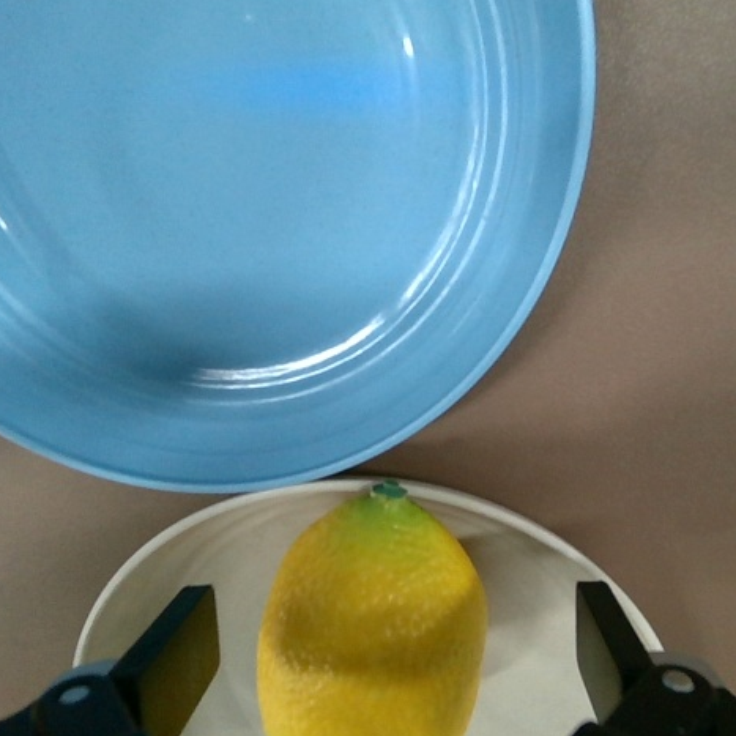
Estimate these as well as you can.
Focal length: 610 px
### By how much, and which way, is the small yellow lemon located at column 372, row 626 off to the side of the gripper?
Roughly 5 mm left for the small yellow lemon located at column 372, row 626.

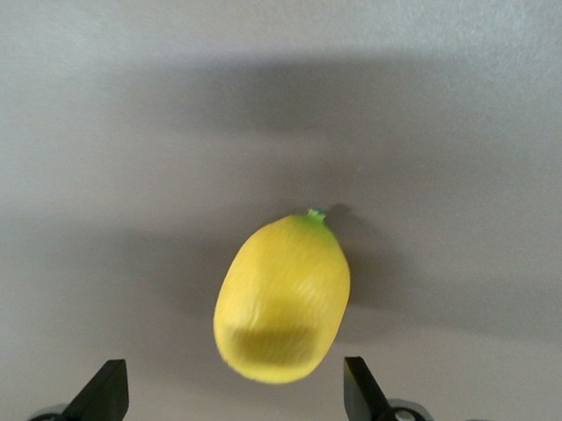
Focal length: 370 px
### By how much, and which way, is the lemon located at column 282, row 299 off to the side of the gripper?
Roughly 20 mm right for the lemon located at column 282, row 299.

